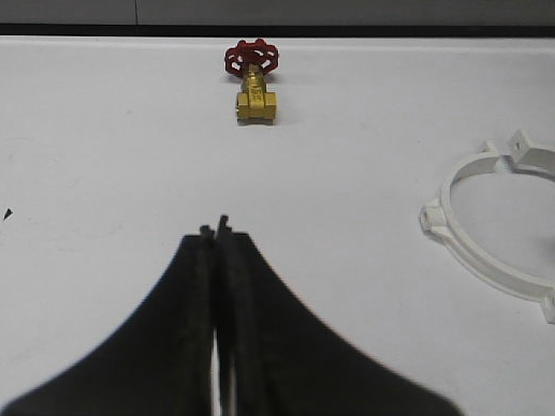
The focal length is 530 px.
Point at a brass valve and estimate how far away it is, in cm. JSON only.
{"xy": [250, 61], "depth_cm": 49.2}
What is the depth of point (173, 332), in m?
0.078
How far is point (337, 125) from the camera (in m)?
0.473
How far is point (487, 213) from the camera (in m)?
0.411
